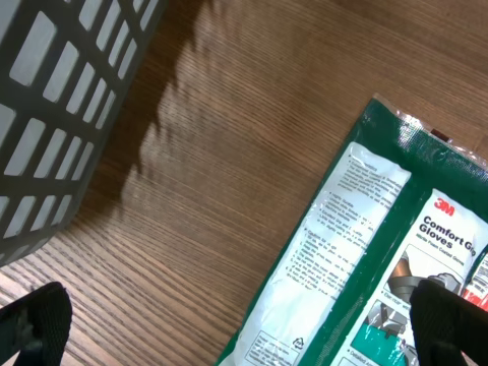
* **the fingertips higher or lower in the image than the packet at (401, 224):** lower
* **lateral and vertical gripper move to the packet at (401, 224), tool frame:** right 119 mm; down 63 mm
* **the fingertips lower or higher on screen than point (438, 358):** higher
